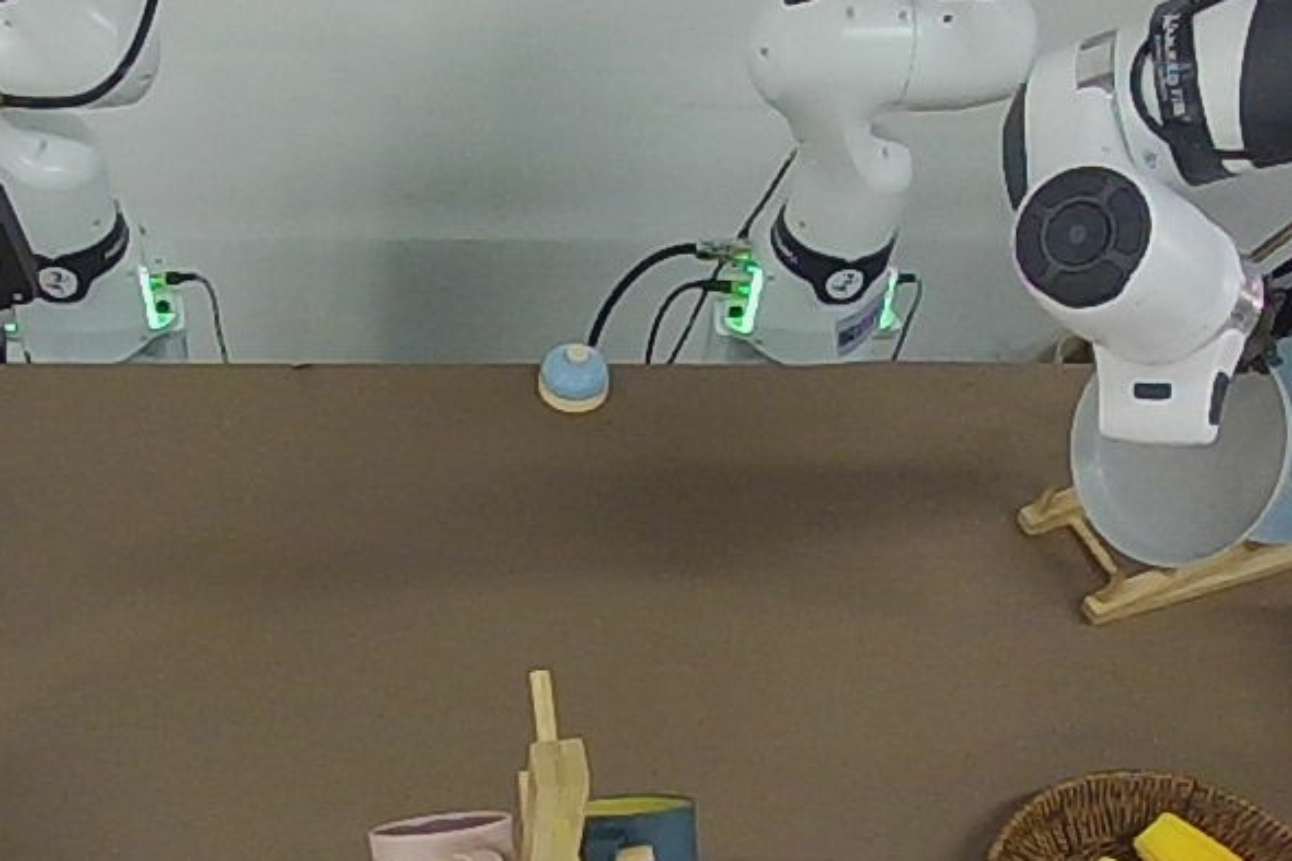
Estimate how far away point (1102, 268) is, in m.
0.701
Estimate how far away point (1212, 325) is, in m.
0.771
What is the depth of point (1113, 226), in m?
0.695
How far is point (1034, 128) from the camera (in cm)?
75.5
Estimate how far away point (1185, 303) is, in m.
0.734
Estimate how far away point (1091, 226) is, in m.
0.702
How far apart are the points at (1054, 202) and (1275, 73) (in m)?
0.114
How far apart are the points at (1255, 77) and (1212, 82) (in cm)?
2.0
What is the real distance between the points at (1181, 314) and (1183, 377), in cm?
7.5
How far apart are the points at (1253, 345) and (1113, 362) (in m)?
0.092
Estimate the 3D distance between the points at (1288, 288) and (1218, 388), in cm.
12.4
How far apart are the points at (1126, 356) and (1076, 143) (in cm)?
14.1
